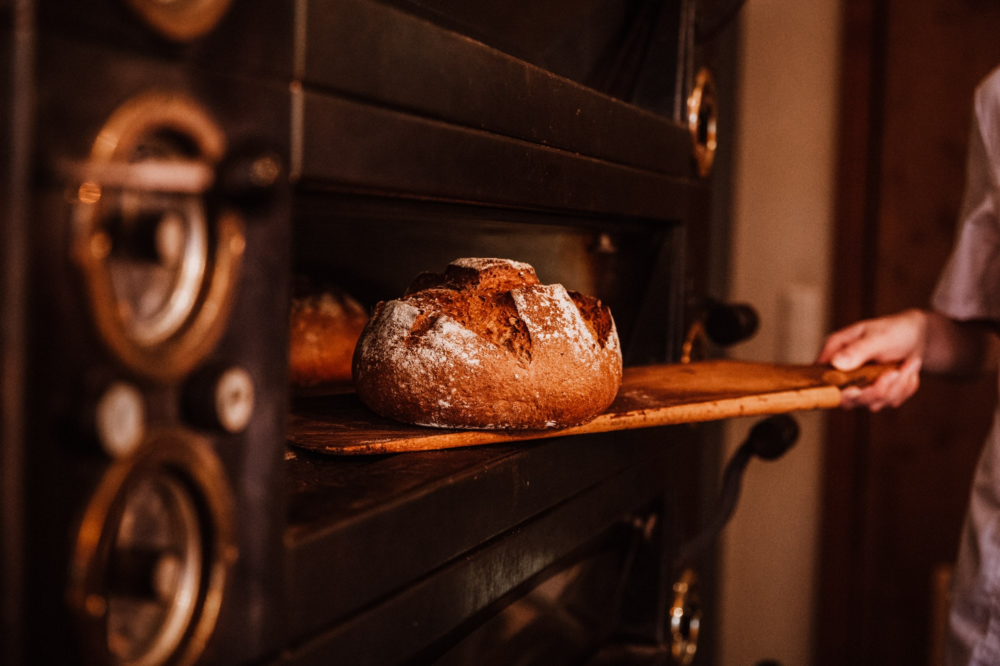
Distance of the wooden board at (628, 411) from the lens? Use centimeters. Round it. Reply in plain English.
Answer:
The distance from the camera to the wooden board at (628, 411) is 98 centimeters.
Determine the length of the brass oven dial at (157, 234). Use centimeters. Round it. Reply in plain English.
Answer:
At full length, the brass oven dial at (157, 234) measures close to 15 centimeters.
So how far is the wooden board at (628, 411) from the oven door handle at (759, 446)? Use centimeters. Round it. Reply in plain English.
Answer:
The real-world distance between the wooden board at (628, 411) and the oven door handle at (759, 446) is approximately 36 centimeters.
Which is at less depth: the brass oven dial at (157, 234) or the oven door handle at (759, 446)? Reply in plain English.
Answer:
Out of the brass oven dial at (157, 234) and the oven door handle at (759, 446), closest to the camera is the brass oven dial.
